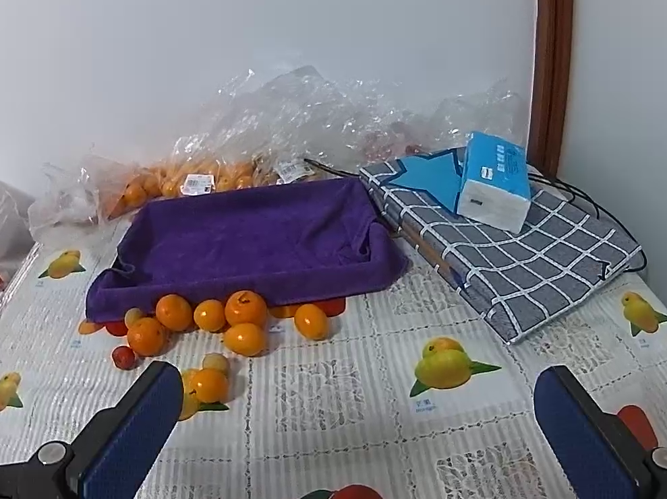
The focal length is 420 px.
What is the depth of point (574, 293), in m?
0.404
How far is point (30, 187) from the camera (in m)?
0.678
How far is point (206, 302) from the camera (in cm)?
40.7
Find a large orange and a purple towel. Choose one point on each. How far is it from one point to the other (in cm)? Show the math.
Large orange: pixel (243, 305), depth ≈ 39.6 cm
Purple towel: pixel (307, 241), depth ≈ 52.2 cm
Gap in the image plane ≈ 8.1 cm
Depth gap = 52.2 - 39.6 = 12.6 cm
Total distance = √(gap in the image plane² + depth gap²) = √(8.1² + 12.6²) = 15.0 cm
